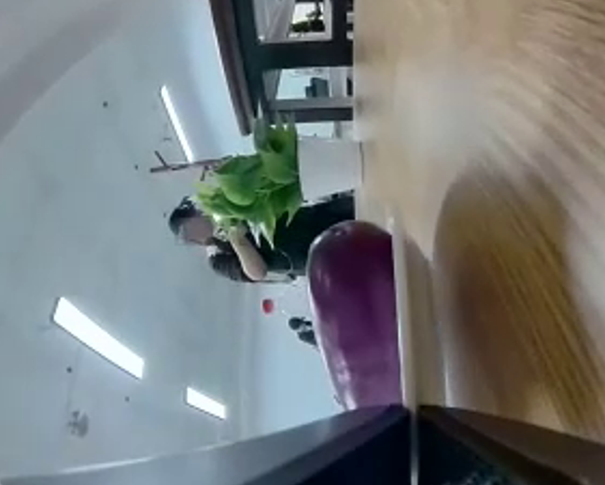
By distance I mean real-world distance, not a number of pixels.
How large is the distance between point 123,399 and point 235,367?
2464 mm

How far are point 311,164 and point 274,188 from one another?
2.44 inches

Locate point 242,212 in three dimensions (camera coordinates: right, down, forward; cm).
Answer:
(-9.1, -4.5, 50.6)

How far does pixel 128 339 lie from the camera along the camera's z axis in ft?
12.696

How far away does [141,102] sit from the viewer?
4.618 m

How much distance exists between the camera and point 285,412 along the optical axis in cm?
532.4

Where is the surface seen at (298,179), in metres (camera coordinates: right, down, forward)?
(-0.008, -0.090, 0.479)

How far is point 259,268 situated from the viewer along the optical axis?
1734 mm

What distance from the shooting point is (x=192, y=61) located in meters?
4.691

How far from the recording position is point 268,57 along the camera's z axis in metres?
0.597

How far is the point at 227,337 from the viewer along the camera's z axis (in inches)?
237.09

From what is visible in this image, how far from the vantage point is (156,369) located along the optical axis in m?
4.302

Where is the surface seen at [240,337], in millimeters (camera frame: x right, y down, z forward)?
(-1178, 1705, 6033)

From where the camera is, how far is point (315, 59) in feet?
1.923

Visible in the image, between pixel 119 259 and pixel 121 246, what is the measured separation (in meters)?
0.170
